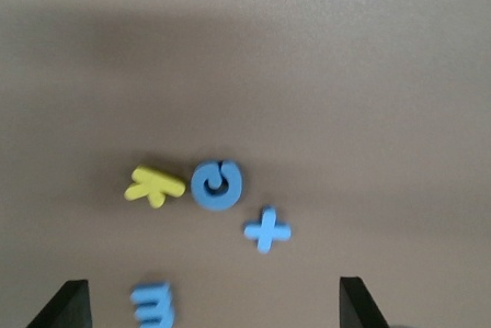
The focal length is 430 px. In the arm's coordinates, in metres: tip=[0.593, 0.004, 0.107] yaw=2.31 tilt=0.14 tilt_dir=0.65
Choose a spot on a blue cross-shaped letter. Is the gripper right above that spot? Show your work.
Blue cross-shaped letter: at (267, 232)
Spot straight below the gripper: (225, 186)
Error right in the image ≈ 0.027 m
Error up in the image ≈ -0.033 m
Image right, in the arm's axes = (cos(yaw), sin(yaw)) = (cos(2.31), sin(2.31)) = (-0.674, 0.739)
Image up, in the arm's axes = (-sin(yaw), cos(yaw)) = (-0.739, -0.674)
Move = error right × image right + error up × image up = 0.027 × (-0.674, 0.739) + (-0.033) × (-0.739, -0.674) = (0.006, 0.042) m
New position = tip + move = (0.593, 0.004) + (0.006, 0.042) = (0.599, 0.046) m
Length of the move = √(0.006² + 0.042²) = 0.042 m
Lined up (within 0.02 m)? 0.042 ≥ 0.02, so no
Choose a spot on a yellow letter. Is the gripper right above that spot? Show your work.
Yellow letter: at (155, 185)
Spot straight below the gripper: (225, 186)
Error right in the image ≈ -0.043 m
Error up in the image ≈ 0.002 m
Image right, in the arm's axes = (cos(yaw), sin(yaw)) = (cos(2.31), sin(2.31)) = (-0.674, 0.739)
Image up, in the arm's axes = (-sin(yaw), cos(yaw)) = (-0.739, -0.674)
Move = error right × image right + error up × image up = -0.043 × (-0.674, 0.739) + 0.002 × (-0.739, -0.674) = (0.028, -0.033) m
New position = tip + move = (0.593, 0.004) + (0.028, -0.033) = (0.621, -0.029) m
Length of the move = √(0.028² + (-0.033)²) = 0.043 m
Lined up (within 0.02 m)? 0.043 ≥ 0.02, so no
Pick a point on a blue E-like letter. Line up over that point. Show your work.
Blue E-like letter: at (155, 307)
Spot straight below the gripper: (225, 186)
Error right in the image ≈ -0.050 m
Error up in the image ≈ -0.088 m
Image right, in the arm's axes = (cos(yaw), sin(yaw)) = (cos(2.31), sin(2.31)) = (-0.674, 0.739)
Image up, in the arm's axes = (-sin(yaw), cos(yaw)) = (-0.739, -0.674)
Move = error right × image right + error up × image up = -0.050 × (-0.674, 0.739) + (-0.088) × (-0.739, -0.674) = (0.099, 0.022) m
New position = tip + move = (0.593, 0.004) + (0.099, 0.022) = (0.692, 0.026) m
Length of the move = √(0.099² + 0.022²) = 0.101 m
Lined up before moving (within 0.02 m)? 0.101 ≥ 0.02, so no
